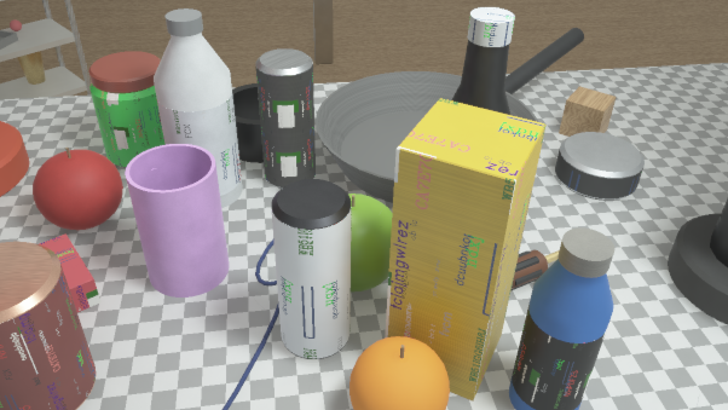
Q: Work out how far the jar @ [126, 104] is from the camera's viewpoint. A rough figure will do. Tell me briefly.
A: The jar @ [126, 104] sits 64 cm from the camera.
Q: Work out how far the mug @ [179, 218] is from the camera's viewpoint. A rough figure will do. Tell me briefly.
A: The mug @ [179, 218] sits 49 cm from the camera.
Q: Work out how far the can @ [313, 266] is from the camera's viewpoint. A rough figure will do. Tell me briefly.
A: The can @ [313, 266] sits 43 cm from the camera.
